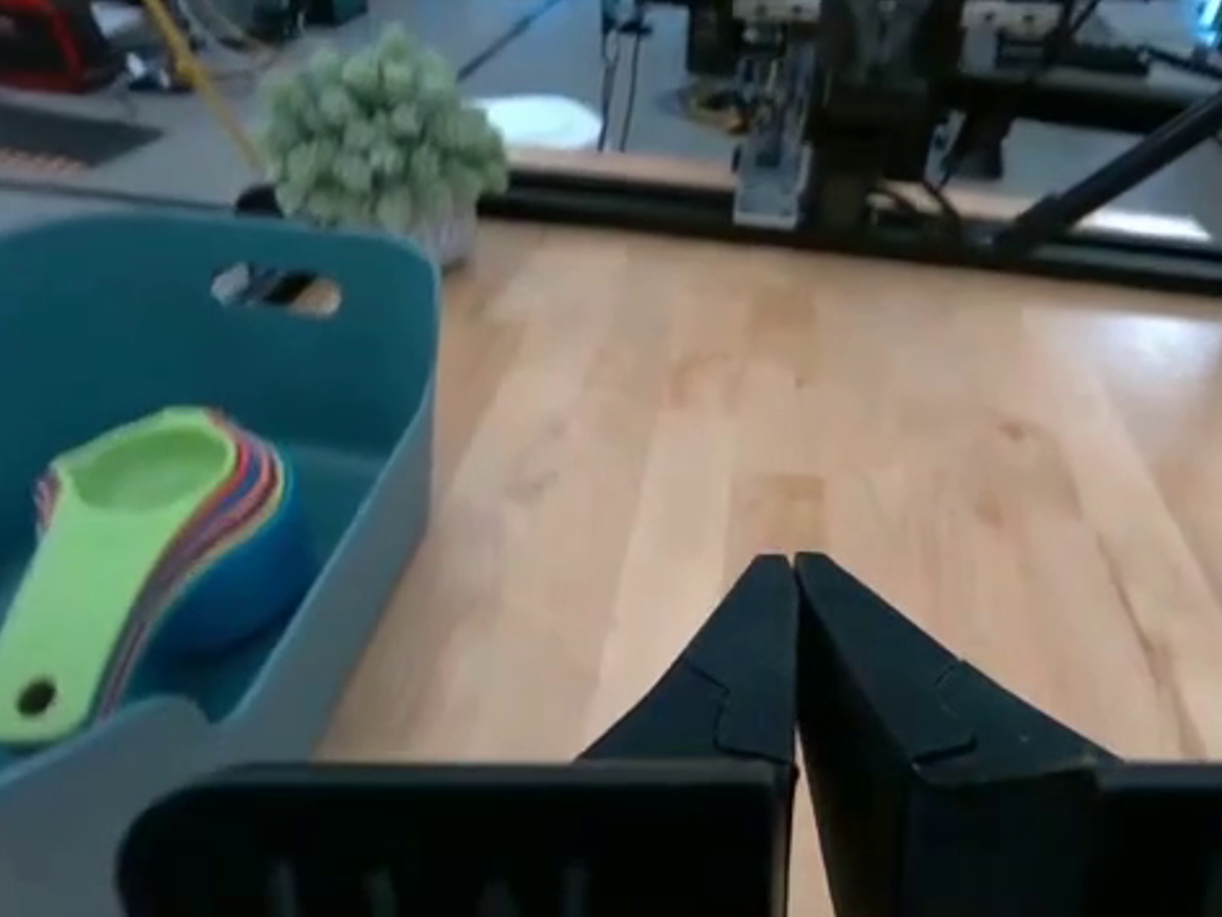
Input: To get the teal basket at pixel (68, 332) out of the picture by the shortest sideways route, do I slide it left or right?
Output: left
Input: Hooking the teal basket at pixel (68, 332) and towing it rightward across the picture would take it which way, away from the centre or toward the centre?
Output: toward the centre
